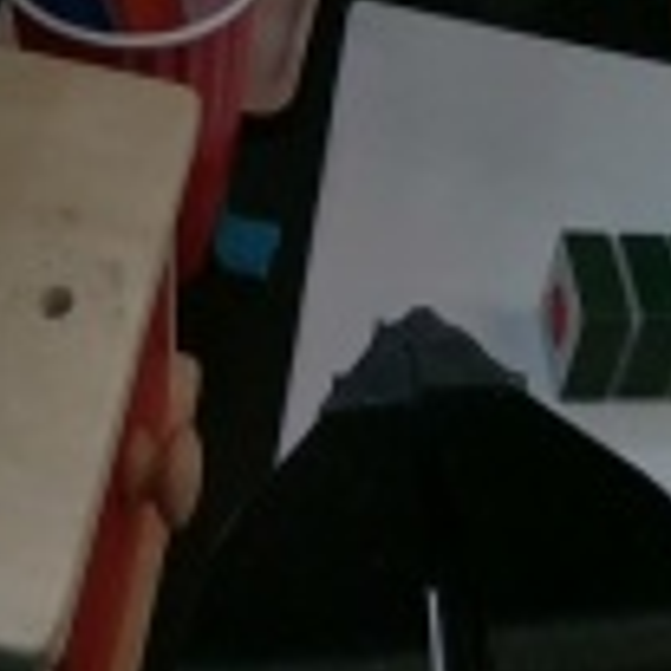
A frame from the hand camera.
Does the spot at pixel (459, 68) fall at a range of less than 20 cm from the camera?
no

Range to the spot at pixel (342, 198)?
48.1 cm

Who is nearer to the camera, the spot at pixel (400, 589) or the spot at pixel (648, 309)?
the spot at pixel (400, 589)

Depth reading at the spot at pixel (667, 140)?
52.6 cm

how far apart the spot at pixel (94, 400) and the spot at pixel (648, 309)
22.7 cm

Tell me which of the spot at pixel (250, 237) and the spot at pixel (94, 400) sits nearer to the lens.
the spot at pixel (94, 400)

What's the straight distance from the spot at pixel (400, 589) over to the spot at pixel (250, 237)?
37.0 cm

